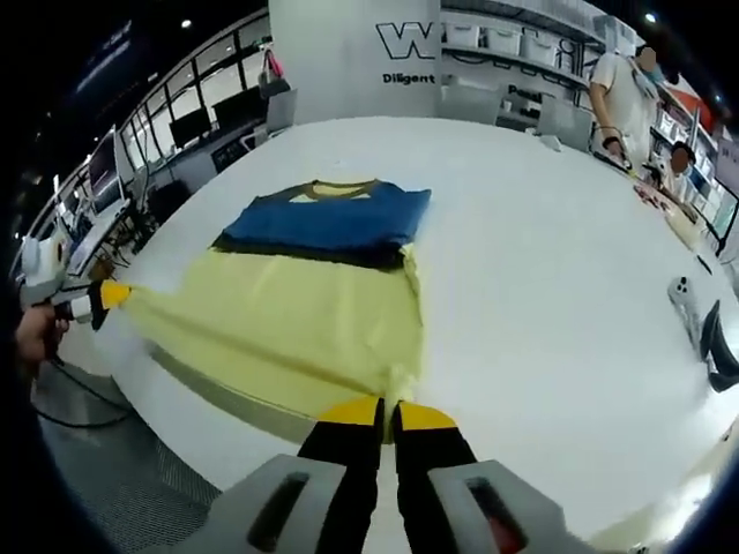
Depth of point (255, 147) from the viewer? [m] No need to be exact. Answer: Roughly 1.84m.
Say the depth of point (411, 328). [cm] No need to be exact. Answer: Roughly 22cm.
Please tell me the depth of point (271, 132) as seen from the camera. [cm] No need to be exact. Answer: Roughly 172cm.
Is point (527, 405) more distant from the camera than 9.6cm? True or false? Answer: True.
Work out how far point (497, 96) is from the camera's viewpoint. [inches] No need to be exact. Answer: Roughly 47in.
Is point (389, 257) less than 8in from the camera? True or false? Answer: False.
